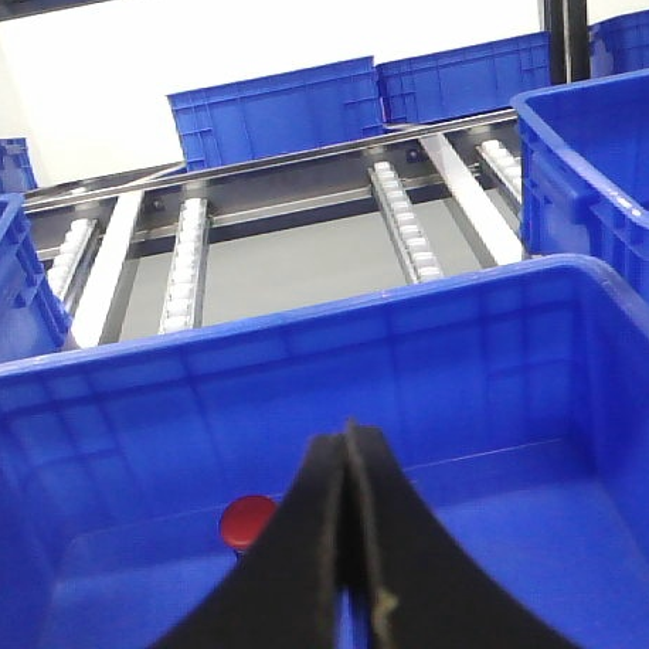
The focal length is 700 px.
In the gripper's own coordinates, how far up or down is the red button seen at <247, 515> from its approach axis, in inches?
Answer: down by 8.4
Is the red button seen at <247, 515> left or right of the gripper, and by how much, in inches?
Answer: left by 2.3
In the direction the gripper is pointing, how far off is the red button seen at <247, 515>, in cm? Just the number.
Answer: 26.4
